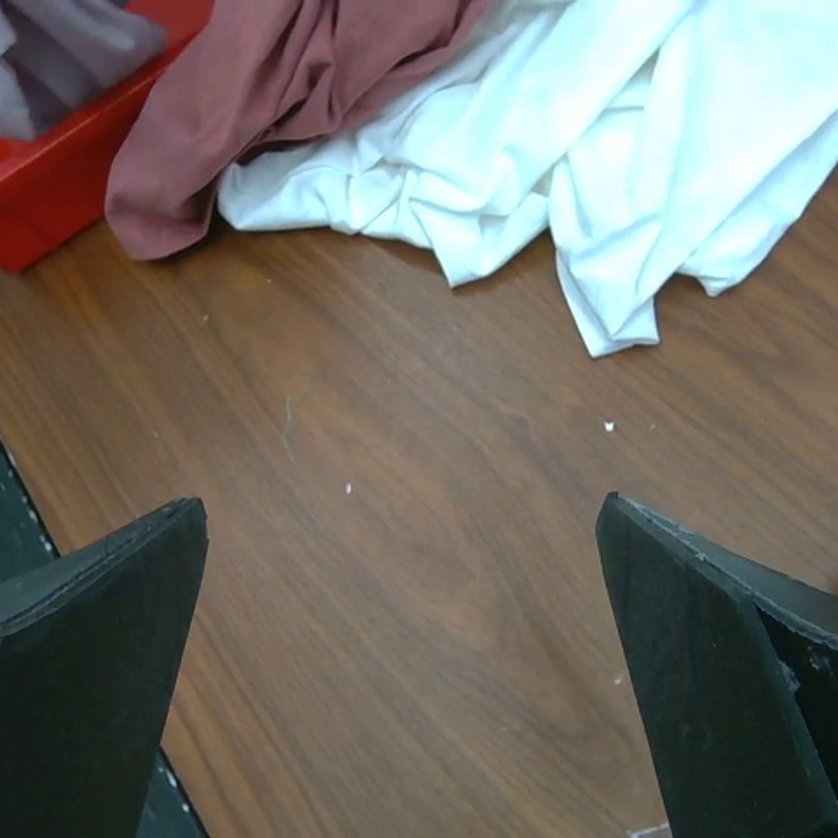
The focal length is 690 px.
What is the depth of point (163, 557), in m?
0.123
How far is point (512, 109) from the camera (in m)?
0.364
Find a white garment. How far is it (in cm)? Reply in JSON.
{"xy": [666, 131], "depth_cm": 33.9}
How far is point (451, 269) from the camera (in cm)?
38.2
